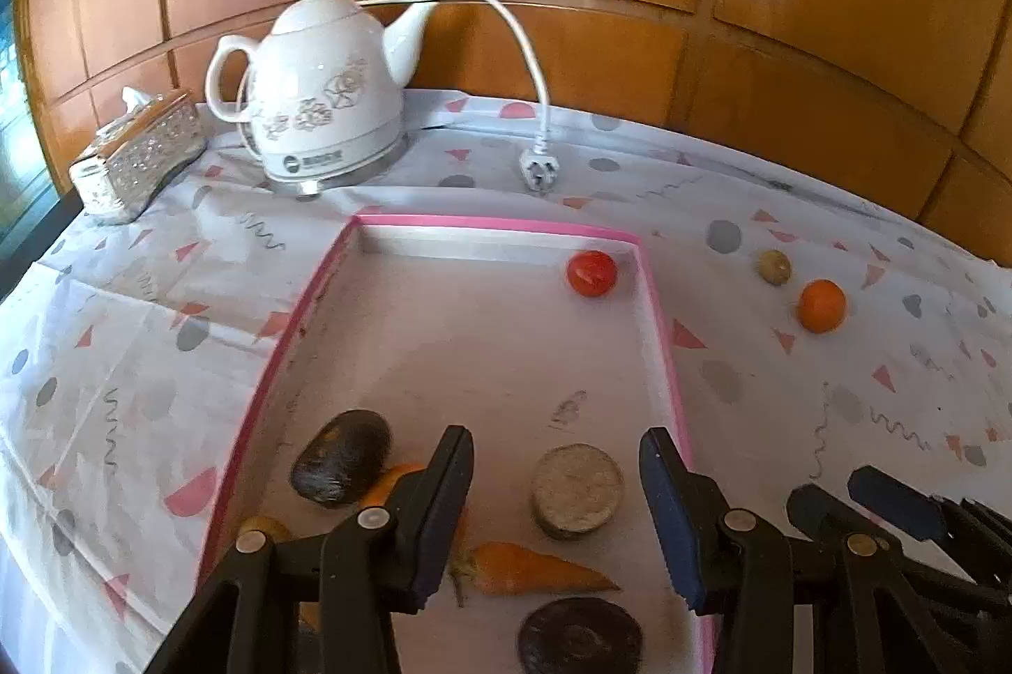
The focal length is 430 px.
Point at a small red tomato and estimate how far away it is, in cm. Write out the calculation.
Position in the image: (591, 273)
Edge pixels: (565, 274), (618, 274)
Span in the image = 618 - 565 = 53 px
Real span ≈ 3.1 cm
Distance from the camera = focal length * real span / span in the image = 430 * 3.1 / 53 = 25.2 cm
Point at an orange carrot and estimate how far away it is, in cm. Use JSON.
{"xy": [536, 568], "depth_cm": 13.8}
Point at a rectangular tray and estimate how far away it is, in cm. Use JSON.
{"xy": [655, 311], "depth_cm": 21.8}
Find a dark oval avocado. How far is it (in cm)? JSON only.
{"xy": [340, 456], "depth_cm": 13.9}
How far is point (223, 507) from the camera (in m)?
0.12
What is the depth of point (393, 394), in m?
0.20
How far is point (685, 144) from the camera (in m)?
0.41
